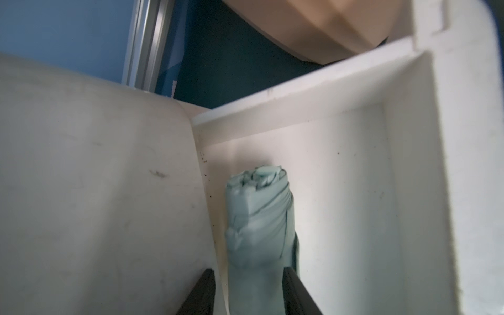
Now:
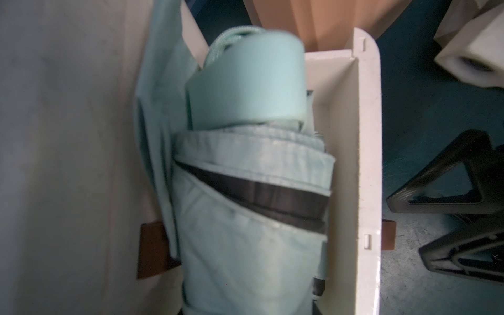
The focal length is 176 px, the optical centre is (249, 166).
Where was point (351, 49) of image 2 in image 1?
[411, 35]
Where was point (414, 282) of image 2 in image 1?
out of view
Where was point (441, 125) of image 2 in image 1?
out of view
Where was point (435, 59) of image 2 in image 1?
out of view
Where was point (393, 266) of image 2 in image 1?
out of view
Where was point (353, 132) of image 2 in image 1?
[438, 205]
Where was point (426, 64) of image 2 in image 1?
out of view
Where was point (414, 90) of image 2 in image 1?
out of view
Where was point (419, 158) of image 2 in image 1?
out of view
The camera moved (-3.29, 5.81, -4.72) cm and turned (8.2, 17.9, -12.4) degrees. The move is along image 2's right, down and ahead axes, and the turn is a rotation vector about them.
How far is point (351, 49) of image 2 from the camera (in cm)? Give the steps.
In image 1: (411, 35)
Lens distortion: small, but non-square pixels can throw off triangulation
Estimated depth ≈ 12.6 cm
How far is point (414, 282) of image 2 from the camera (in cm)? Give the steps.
In image 1: out of view, so can't triangulate
Estimated depth ≈ 22.4 cm
